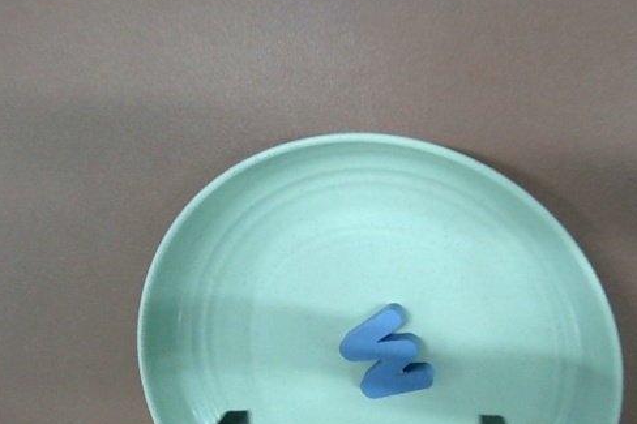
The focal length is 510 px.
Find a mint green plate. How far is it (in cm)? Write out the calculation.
Location: (320, 231)
Edge pixels: (139, 349), (619, 349)
Span in pixels = 619 - 139 = 480 px
Physical span ≈ 19.7 cm
Distance from the camera = focal length * physical span / span in pixels = 510 * 19.7 / 480 = 20.9 cm
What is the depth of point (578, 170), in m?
0.198
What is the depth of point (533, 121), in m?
0.197
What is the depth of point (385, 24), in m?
0.196
